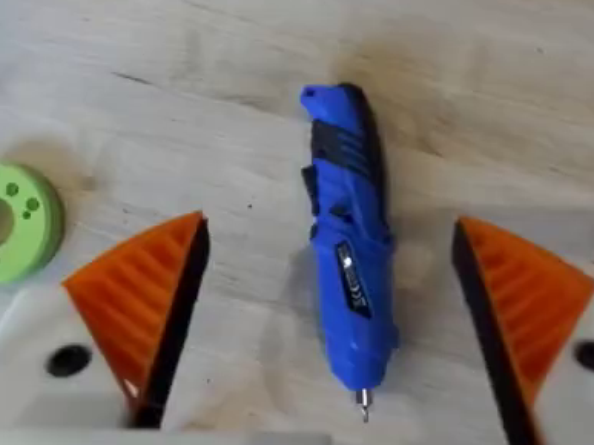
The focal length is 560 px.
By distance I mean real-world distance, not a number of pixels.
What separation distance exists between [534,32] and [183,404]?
1.199ft

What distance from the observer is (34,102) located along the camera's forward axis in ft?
1.42

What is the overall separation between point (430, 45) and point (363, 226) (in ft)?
0.48

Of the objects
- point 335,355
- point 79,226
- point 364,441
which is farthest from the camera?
point 79,226

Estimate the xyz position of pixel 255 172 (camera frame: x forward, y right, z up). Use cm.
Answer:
(41.1, -3.0, 3.6)

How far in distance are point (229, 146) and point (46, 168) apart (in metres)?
0.14

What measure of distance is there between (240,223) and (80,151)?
133 millimetres

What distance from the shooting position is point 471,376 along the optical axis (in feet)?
1.27

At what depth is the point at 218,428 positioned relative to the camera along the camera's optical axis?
0.41 m

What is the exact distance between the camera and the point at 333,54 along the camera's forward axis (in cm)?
40.8

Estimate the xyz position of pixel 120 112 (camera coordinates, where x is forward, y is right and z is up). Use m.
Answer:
(0.425, -0.131, 0.082)

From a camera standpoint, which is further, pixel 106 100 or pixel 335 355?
pixel 106 100

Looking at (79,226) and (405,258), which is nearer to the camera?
(405,258)

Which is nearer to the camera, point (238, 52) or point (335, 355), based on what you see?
point (335, 355)

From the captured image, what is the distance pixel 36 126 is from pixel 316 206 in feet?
0.74

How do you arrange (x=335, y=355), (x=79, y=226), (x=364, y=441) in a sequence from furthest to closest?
(x=79, y=226), (x=364, y=441), (x=335, y=355)

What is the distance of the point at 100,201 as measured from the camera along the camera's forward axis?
1.390 ft

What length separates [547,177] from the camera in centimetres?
38.6

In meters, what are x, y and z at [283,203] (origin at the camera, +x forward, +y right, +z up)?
(0.407, -0.010, 0.014)

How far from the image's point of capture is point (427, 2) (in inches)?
15.81

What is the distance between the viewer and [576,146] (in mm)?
384

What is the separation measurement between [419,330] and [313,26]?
23.2cm

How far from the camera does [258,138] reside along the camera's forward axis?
41.2 centimetres
